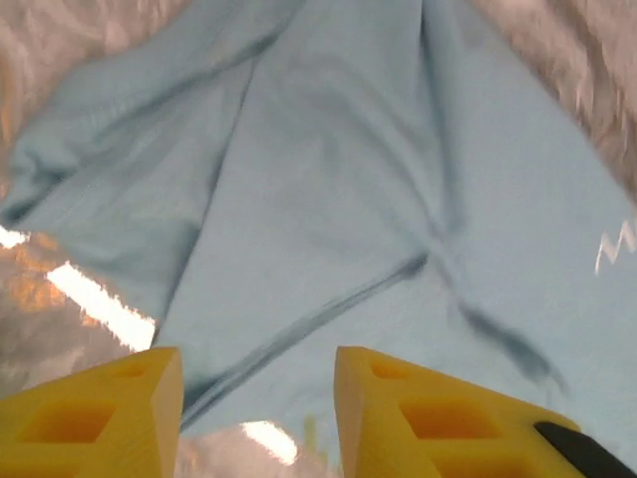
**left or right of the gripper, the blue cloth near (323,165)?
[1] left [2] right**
2

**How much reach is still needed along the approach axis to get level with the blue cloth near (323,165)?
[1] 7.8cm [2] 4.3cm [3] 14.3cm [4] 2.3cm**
3

